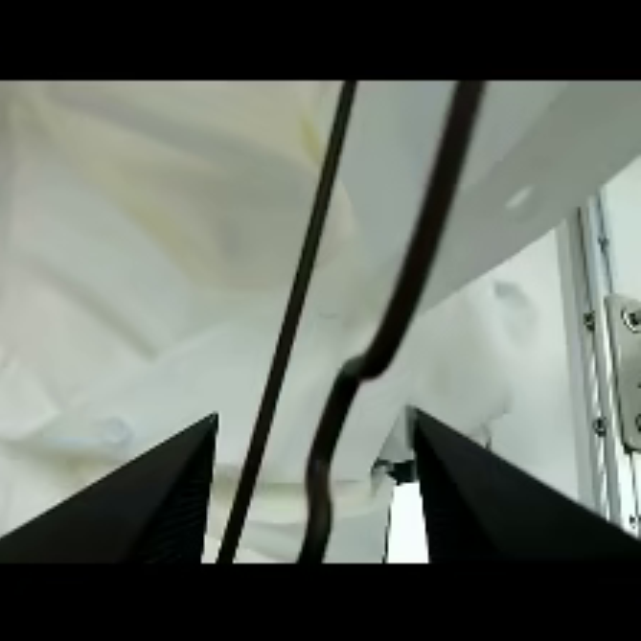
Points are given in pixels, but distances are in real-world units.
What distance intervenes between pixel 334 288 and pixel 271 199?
60 mm

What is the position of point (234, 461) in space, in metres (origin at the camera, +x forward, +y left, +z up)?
(0.303, 0.038, -0.062)

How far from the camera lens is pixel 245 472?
304 mm

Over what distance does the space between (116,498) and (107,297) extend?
24.0cm

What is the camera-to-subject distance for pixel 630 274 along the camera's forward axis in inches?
18.49

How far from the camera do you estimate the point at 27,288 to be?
0.966ft

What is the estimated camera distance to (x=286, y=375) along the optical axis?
0.329 meters

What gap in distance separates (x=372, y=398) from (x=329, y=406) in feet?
0.069

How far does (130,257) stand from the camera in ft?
1.051

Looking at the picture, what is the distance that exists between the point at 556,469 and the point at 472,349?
0.095m

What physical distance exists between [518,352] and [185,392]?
0.672 feet

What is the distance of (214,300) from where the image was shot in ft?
1.086

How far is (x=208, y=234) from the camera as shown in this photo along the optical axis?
345mm

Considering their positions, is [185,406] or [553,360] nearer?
[185,406]

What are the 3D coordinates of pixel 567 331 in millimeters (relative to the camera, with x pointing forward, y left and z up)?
(434, -153, -7)

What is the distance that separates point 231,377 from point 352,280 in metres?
0.083

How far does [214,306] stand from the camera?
330 millimetres

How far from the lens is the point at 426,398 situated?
0.328 meters

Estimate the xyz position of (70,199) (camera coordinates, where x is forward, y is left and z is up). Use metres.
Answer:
(0.319, 0.117, 0.056)
